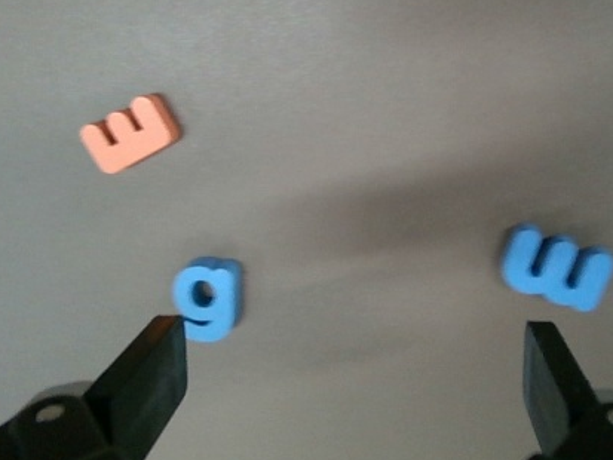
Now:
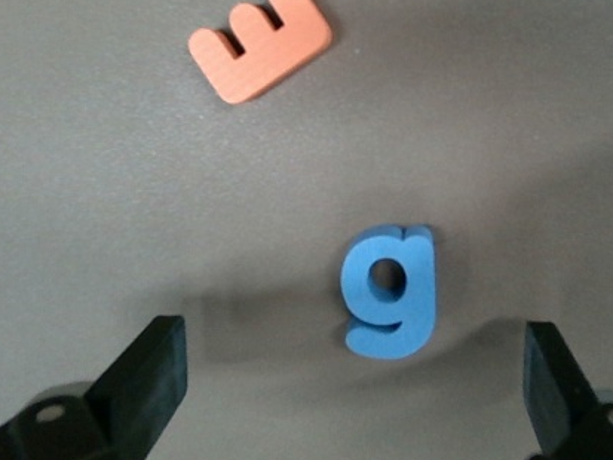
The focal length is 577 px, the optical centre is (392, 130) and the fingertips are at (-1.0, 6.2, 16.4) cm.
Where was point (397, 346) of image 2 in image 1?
[210, 334]
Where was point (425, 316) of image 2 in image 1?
[227, 316]
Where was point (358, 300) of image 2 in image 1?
[183, 305]
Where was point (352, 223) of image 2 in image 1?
[185, 254]
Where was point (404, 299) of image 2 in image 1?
[213, 305]
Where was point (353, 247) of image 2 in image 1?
[181, 272]
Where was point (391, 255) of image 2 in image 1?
[204, 279]
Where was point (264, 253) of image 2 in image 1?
[129, 273]
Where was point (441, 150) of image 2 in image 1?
[246, 211]
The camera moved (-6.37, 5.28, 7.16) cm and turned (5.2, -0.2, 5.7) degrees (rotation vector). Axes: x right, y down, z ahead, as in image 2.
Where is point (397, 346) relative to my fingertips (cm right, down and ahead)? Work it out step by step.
In image 1: (210, 334)
Lens distortion: small
With the camera's turn undone = (210, 334) rotated by (-5.2, 0.2, -5.7) degrees = (230, 413)
Shift in x = 230 - 397 = -167 px
Pixels from centre = 230 - 392 = -162 px
Depth = (focal length * move right - pixels from centre * move ahead) / shift = (577 * (-6.37) - (-162) * 7.16) / (-167) = (-3675.49 - (-1159.92)) / (-167) = -2515.57 / (-167) = 15.1 cm
Right of the camera = (x - centre x) * depth / focal length = (397 - 392) * 15.1 / 577 = 0.1 cm
Down from the camera = (y - centre y) * depth / focal length = (346 - 130) * 15.1 / 577 = 5.7 cm
Offset = (right, down, depth) - fingertips = (0.1, 5.7, 15.1) - (-1.0, 6.2, 16.4) = (1.1, -0.5, -1.3) cm
Is that point where the fingertips would close? yes
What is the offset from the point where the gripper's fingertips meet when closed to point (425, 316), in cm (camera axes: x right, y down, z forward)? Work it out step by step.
In image 1: (227, 316)
Lens distortion: small
With the camera's turn undone = (227, 316) rotated by (-5.2, 0.2, -5.7) degrees = (246, 392)
Shift in x = 246 - 425 = -179 px
Pixels from centre = 246 - 392 = -146 px
Depth = (focal length * move right - pixels from centre * move ahead) / shift = (577 * (-6.37) - (-146) * 7.16) / (-179) = (-3675.49 - (-1045.36)) / (-179) = -2630.13 / (-179) = 14.7 cm
Right of the camera = (x - centre x) * depth / focal length = (425 - 392) * 14.7 / 577 = 0.8 cm
Down from the camera = (y - centre y) * depth / focal length = (316 - 130) * 14.7 / 577 = 4.7 cm
Offset = (right, down, depth) - fingertips = (0.8, 4.7, 14.7) - (-1.0, 6.2, 16.4) = (1.8, -1.5, -1.7) cm
Is that point where the fingertips would close? maybe
